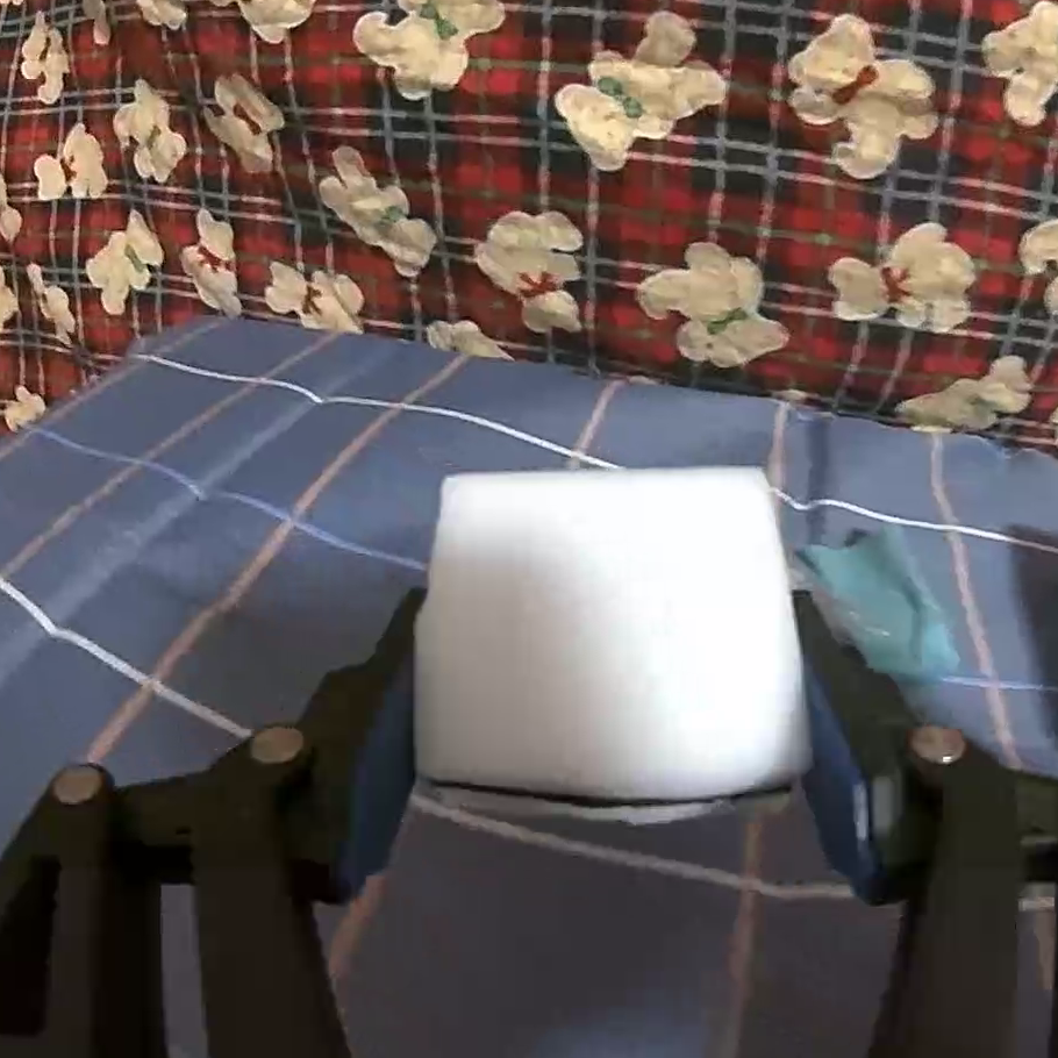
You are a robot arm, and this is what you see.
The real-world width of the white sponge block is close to 5.7 cm.
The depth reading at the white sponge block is 10.1 cm.
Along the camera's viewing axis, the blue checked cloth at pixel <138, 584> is 21.1 cm out.
